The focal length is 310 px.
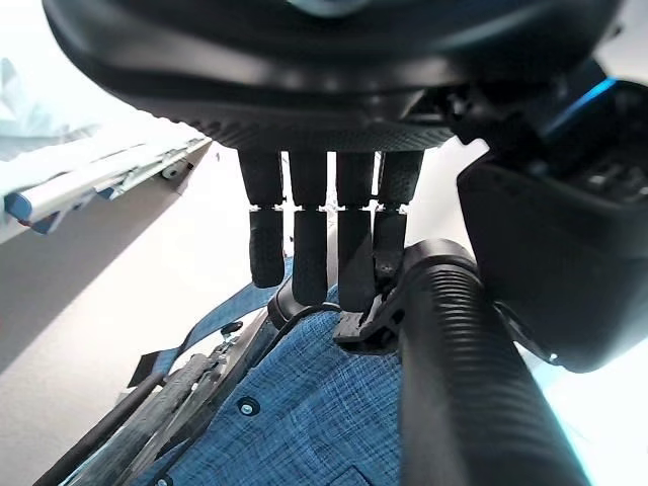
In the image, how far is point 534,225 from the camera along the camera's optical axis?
2.23 inches

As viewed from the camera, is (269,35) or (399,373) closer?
(269,35)

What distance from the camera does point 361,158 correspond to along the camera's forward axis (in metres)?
0.096

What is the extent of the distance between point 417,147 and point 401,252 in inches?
1.53

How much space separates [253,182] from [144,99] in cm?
5.4

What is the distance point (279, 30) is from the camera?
4.5 cm

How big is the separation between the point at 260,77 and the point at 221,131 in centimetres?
2.1

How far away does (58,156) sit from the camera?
27.8 centimetres

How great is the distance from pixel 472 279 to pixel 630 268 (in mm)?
29

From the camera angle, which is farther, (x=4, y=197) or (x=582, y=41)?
(x=4, y=197)

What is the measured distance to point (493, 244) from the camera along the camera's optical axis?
6.6cm

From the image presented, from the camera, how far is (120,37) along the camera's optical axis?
46 mm

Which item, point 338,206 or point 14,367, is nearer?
point 338,206

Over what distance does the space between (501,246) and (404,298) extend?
1.00 inches

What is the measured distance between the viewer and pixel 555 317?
6.2 centimetres

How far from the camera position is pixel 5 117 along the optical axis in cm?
22.5

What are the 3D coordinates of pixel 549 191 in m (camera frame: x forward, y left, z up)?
(0.052, -0.036, 0.011)

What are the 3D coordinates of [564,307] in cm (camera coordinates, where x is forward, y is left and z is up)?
(6.0, -4.4, -1.0)

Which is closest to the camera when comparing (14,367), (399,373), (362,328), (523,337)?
(523,337)

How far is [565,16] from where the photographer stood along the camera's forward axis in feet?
0.136

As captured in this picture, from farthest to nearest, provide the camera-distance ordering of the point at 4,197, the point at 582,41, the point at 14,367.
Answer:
the point at 14,367 → the point at 4,197 → the point at 582,41

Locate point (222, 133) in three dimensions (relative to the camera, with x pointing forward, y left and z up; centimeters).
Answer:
(6.8, 2.6, 2.7)
